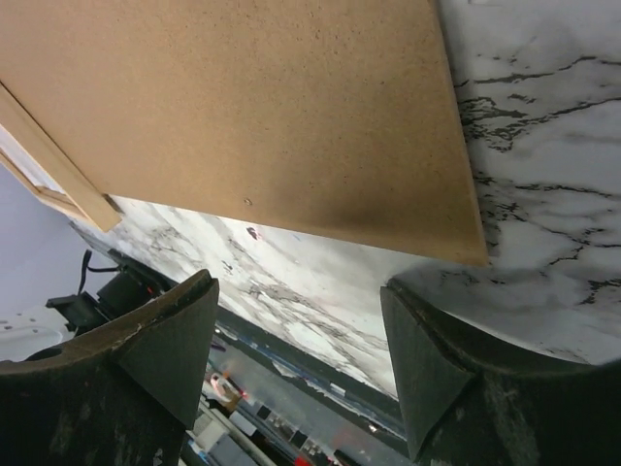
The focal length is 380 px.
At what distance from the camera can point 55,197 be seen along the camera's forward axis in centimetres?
53.7

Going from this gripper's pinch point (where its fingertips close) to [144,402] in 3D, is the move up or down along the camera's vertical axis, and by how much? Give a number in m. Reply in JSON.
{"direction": "down", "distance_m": 0.019}

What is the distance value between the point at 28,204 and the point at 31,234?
5.7 cm

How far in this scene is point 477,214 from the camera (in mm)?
96

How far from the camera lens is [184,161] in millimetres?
188

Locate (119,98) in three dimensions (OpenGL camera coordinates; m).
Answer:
(-0.094, 0.067, -0.183)

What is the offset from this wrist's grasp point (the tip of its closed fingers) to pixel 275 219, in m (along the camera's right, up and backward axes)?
(-0.011, 0.027, -0.022)

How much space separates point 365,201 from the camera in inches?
4.78

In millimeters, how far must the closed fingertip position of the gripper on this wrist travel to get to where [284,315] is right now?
127

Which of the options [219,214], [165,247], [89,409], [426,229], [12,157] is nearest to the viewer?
[89,409]

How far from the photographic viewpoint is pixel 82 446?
66 millimetres

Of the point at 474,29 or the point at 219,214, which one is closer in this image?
the point at 474,29

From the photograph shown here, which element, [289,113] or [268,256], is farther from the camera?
[268,256]

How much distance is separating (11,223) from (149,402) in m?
0.787

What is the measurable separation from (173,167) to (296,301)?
105 mm

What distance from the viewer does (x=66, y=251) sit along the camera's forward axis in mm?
758

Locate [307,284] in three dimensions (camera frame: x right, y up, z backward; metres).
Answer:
(-0.003, -0.026, -0.204)

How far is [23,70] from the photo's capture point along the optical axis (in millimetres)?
247

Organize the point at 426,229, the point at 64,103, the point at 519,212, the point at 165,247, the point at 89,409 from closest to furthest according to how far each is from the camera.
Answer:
the point at 89,409
the point at 519,212
the point at 426,229
the point at 64,103
the point at 165,247

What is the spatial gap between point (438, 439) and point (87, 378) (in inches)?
2.83

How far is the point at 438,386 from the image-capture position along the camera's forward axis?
82 mm

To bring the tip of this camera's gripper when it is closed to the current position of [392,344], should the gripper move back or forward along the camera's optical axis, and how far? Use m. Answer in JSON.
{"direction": "back", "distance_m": 0.022}

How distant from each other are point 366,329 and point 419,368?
4.00 inches

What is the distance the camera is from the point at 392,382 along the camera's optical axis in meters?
0.229

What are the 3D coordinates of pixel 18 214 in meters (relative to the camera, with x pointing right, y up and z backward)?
(-0.541, 0.040, -0.689)

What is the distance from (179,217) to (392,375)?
174 mm
